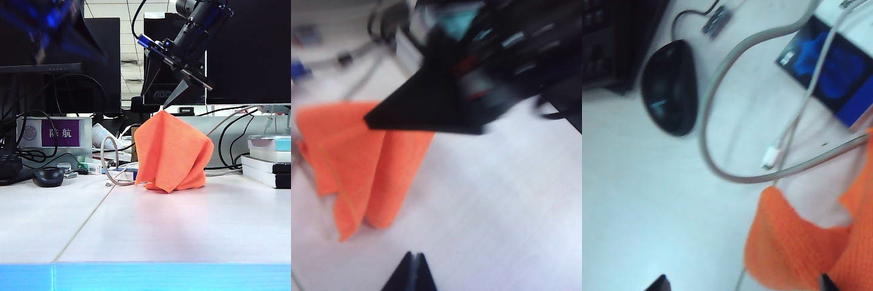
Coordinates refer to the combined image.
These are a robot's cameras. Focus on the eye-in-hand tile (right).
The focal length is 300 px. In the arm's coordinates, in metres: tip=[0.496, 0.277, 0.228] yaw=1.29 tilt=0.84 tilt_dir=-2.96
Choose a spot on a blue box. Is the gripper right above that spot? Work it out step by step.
Blue box: at (850, 66)
Spot straight below the gripper: (799, 260)
Offset right in the picture ≈ 0.001 m
Offset up in the picture ≈ 0.140 m
Picture right, in the arm's axes = (cos(yaw), sin(yaw)) = (cos(1.29), sin(1.29)) = (0.277, 0.961)
Picture up, in the arm's axes = (-sin(yaw), cos(yaw)) = (-0.961, 0.277)
Move = offset right · picture right + offset up · picture up = 0.001 · (0.277, 0.961) + 0.140 · (-0.961, 0.277) = (-0.134, 0.040) m
Target = tip + move = (0.496, 0.277) + (-0.134, 0.040) = (0.362, 0.317) m
Length of the move = √((-0.134)² + 0.040²) = 0.140 m
Lined up (within 0.02 m)? 0.140 ≥ 0.02, so no
